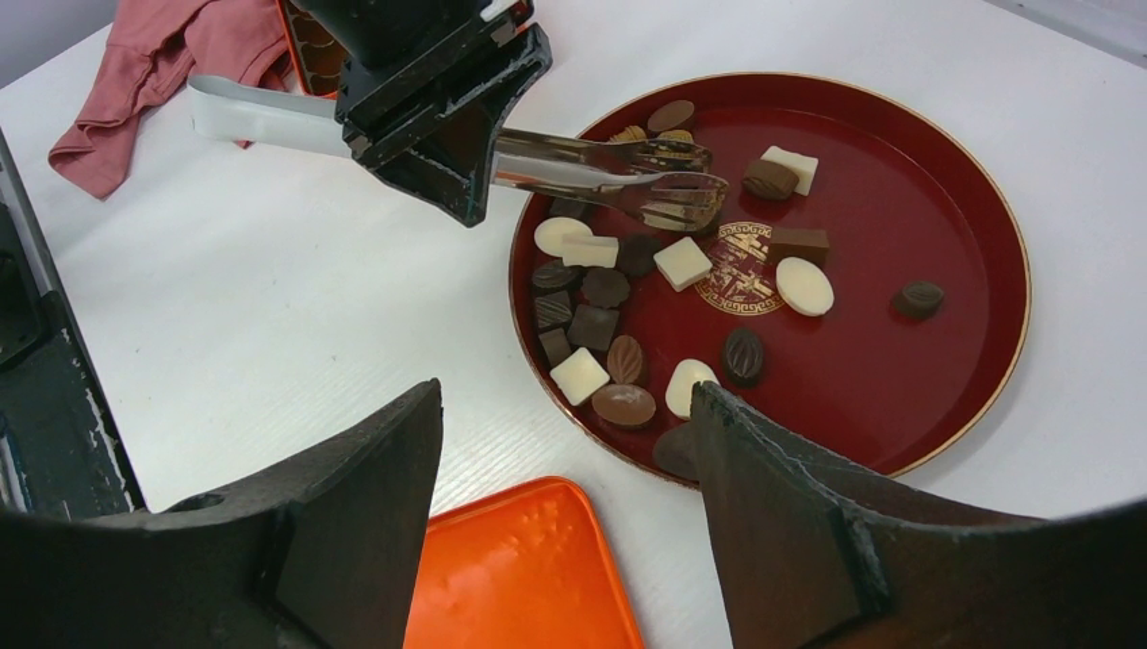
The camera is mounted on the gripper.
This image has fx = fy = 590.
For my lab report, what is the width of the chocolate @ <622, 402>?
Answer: 1.0 in
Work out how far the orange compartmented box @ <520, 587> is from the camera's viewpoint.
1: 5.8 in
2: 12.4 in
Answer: 2
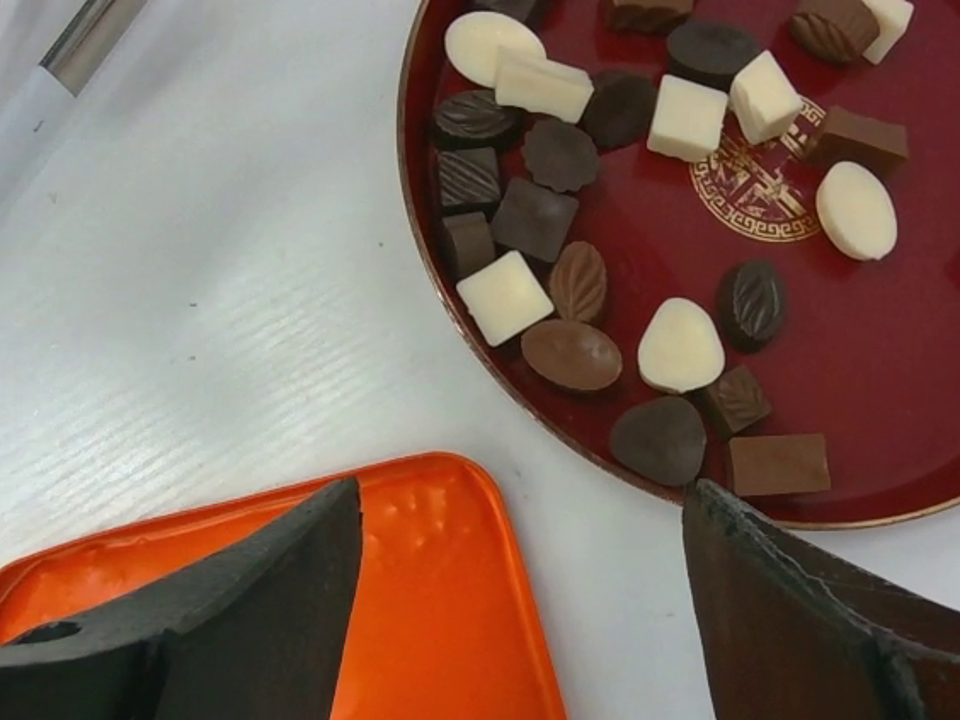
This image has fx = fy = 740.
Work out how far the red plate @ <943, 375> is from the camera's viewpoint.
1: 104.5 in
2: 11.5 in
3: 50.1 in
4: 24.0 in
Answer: 2
